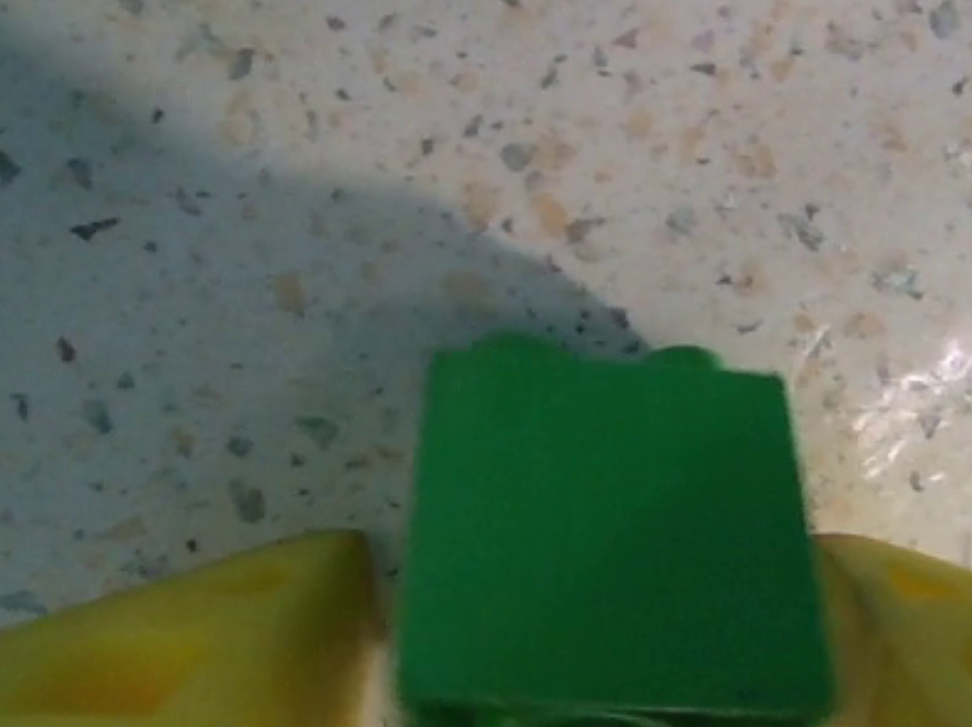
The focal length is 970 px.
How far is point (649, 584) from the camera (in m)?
0.072
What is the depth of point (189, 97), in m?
0.092
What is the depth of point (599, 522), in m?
0.073
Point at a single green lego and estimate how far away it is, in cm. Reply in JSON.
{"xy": [609, 505], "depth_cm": 7.4}
